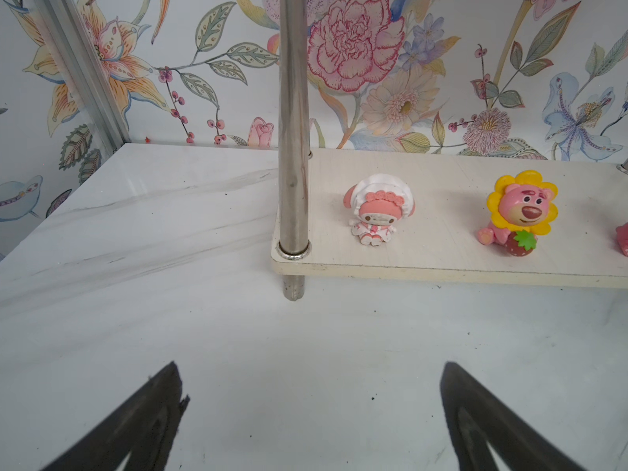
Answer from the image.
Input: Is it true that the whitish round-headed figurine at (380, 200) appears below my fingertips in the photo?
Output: No.
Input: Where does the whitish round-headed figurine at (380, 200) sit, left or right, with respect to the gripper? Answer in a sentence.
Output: In this image, the whitish round-headed figurine at (380, 200) sits on the gripper's right.
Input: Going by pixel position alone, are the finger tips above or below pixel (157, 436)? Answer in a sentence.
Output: The finger tips appear above pixel (157, 436) in the photo.
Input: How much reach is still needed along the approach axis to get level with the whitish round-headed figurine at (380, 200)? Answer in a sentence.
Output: In the pointing direction, the distance still to close between the jaws and the whitish round-headed figurine at (380, 200) is 13.5 centimetres.
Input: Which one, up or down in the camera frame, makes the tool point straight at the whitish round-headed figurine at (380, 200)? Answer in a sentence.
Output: To be aimed dead at the whitish round-headed figurine at (380, 200), I should move in my camera view up.
